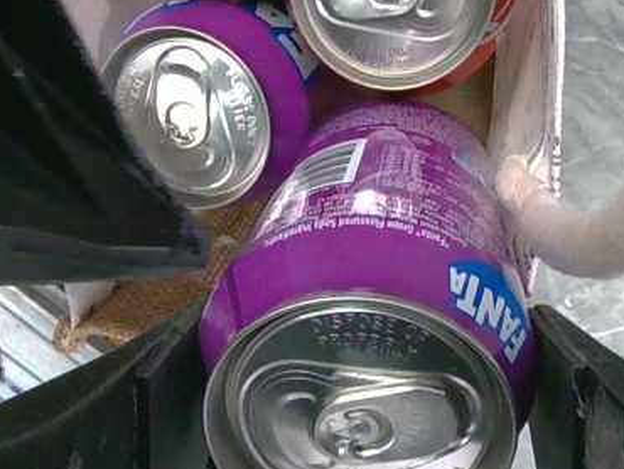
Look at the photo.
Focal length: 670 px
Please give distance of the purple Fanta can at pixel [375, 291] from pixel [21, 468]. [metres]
0.055 m.
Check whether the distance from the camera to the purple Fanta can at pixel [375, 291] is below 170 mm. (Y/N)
Y.
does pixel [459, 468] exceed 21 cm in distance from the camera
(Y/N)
N.
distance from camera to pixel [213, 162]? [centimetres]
20.2 cm.
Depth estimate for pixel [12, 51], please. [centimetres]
11.5 cm.
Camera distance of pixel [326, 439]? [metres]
0.115 m.
